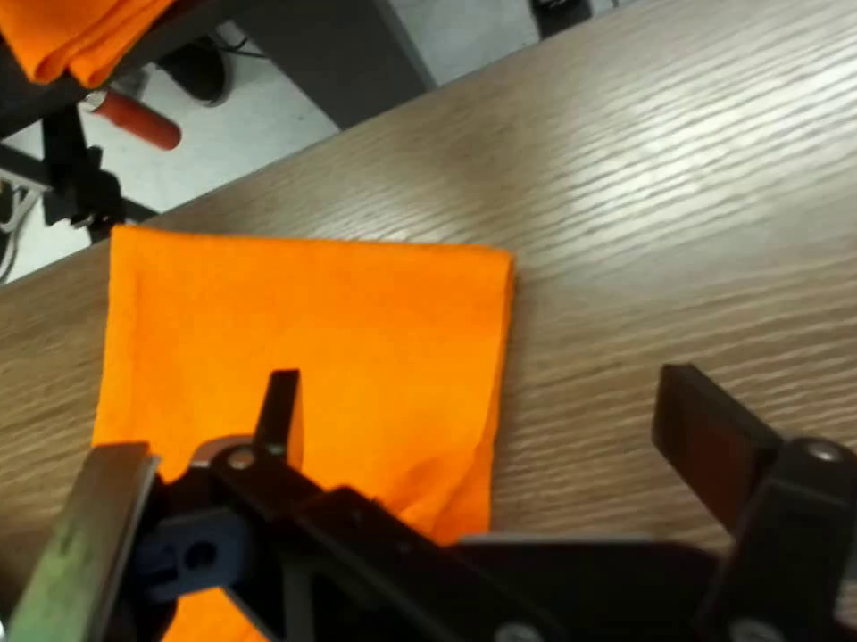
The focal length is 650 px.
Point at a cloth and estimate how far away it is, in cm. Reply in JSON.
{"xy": [378, 315], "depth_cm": 22.2}
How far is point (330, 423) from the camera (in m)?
0.225
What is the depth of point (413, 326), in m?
0.219
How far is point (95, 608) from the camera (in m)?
0.081
